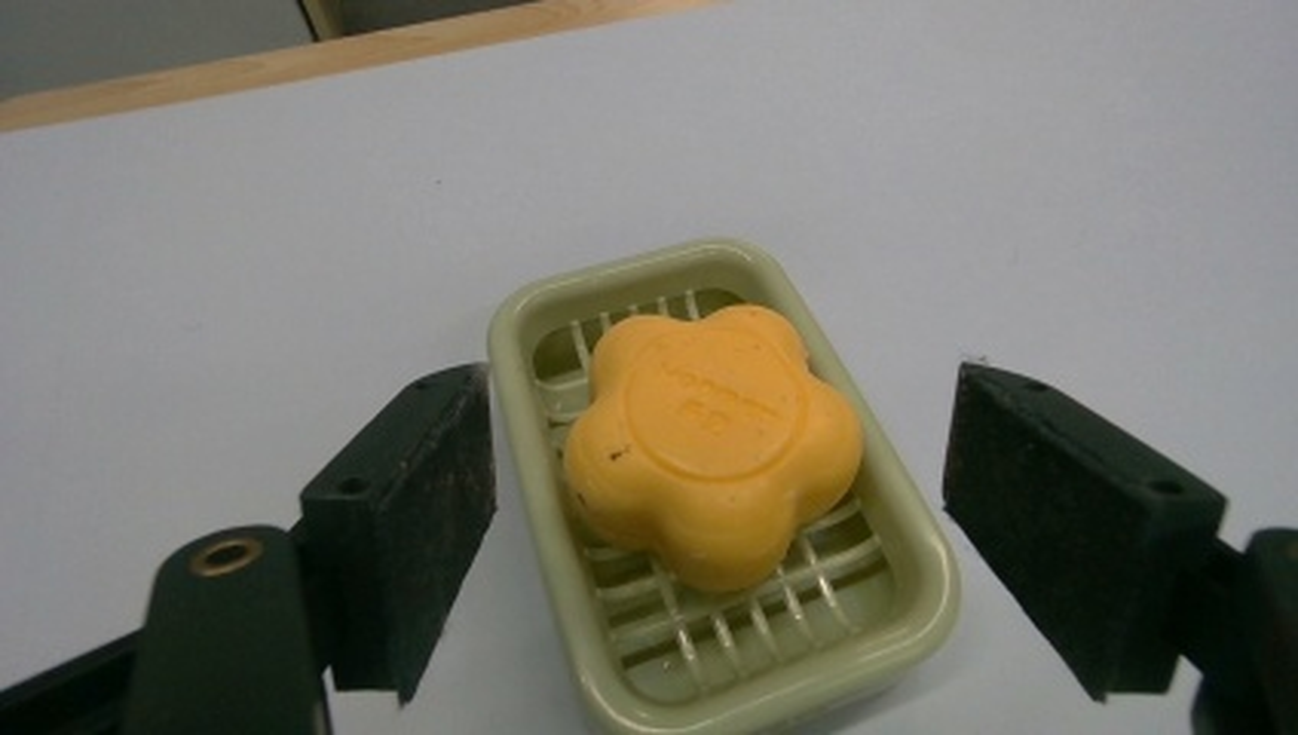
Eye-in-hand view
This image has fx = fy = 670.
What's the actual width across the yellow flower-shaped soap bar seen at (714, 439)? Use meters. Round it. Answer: roughly 0.06m
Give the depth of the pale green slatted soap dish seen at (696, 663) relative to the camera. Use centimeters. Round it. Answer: Its depth is about 14cm.
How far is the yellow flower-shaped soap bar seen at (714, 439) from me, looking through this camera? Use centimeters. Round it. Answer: 13cm from the camera.
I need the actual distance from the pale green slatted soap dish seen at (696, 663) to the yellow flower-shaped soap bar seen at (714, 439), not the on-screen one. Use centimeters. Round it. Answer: About 5cm.
